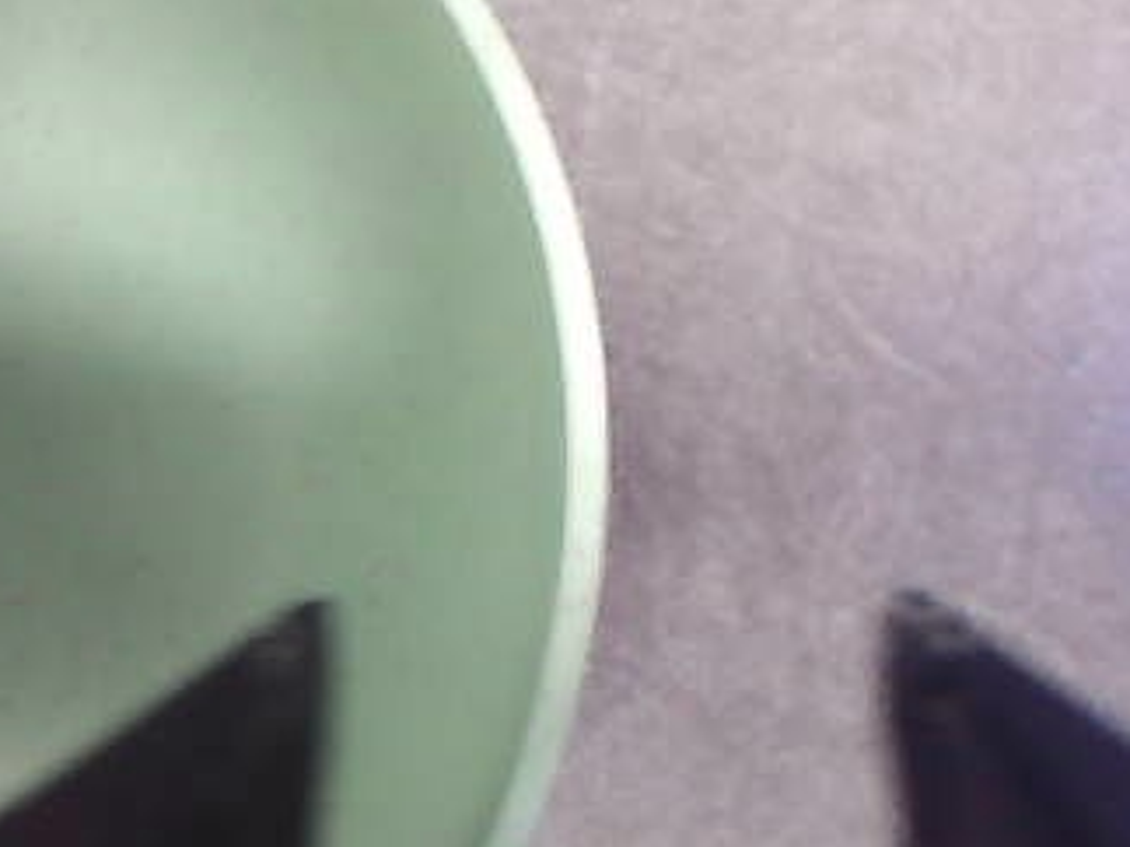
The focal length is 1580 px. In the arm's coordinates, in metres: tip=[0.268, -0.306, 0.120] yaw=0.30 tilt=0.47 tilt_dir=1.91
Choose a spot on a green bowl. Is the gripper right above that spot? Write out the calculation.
Green bowl: pixel (29, 257)
Spot straight below the gripper: (614, 633)
Gap right in the picture ≈ -0.080 m
Gap up in the picture ≈ 0.045 m
Picture right, in the arm's axes = (cos(yaw), sin(yaw)) = (cos(0.30), sin(0.30)) = (0.955, 0.296)
Picture up, in the arm's axes = (-sin(yaw), cos(yaw)) = (-0.296, 0.955)
Move = gap right × picture right + gap up × picture up = -0.080 × (0.955, 0.296) + 0.045 × (-0.296, 0.955) = (-0.090, 0.019) m
New position = tip + move = (0.268, -0.306) + (-0.090, 0.019) = (0.178, -0.287) m
Distance to move = √((-0.090)² + 0.019²) = 0.092 m
Lined up (within 0.02 m)? 0.092 ≥ 0.02, so no
